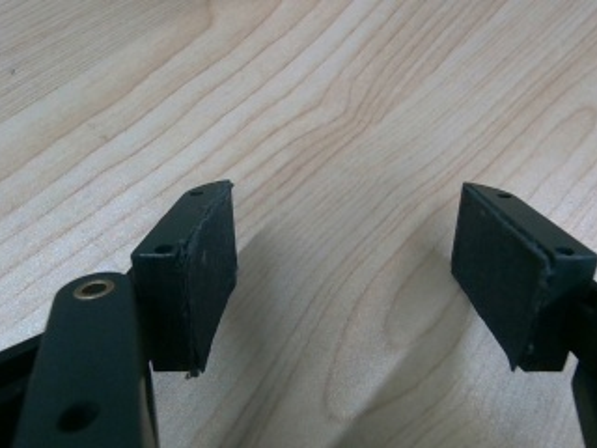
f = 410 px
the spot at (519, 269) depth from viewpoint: 0.07 m
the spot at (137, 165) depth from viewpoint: 0.12 m
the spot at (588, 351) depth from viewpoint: 0.06 m
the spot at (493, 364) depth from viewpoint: 0.09 m
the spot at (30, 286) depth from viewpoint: 0.11 m
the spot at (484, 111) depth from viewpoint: 0.13 m
